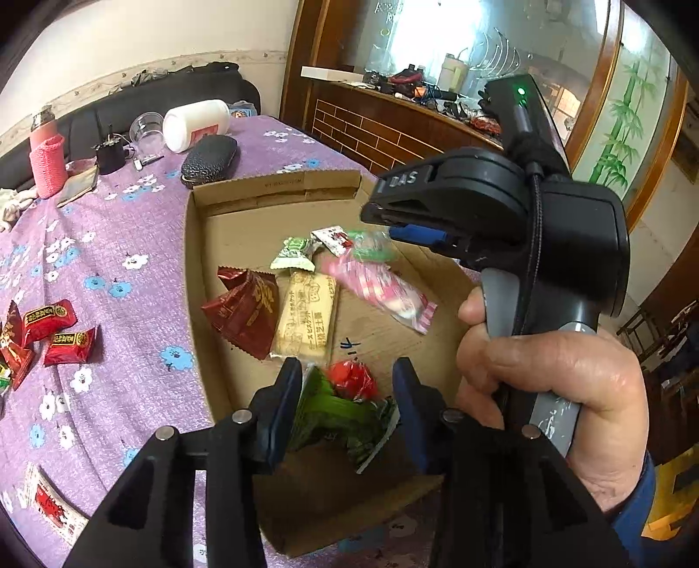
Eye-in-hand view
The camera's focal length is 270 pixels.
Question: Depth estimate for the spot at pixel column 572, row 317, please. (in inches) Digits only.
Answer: 3

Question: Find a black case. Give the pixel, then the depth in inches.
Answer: column 210, row 160, 11 inches

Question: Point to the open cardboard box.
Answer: column 192, row 262

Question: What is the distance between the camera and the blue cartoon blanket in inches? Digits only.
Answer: no blue cartoon blanket in this image

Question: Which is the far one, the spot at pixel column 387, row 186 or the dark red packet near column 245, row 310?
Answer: dark red packet near column 245, row 310

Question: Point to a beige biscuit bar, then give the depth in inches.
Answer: column 306, row 315, 7 inches

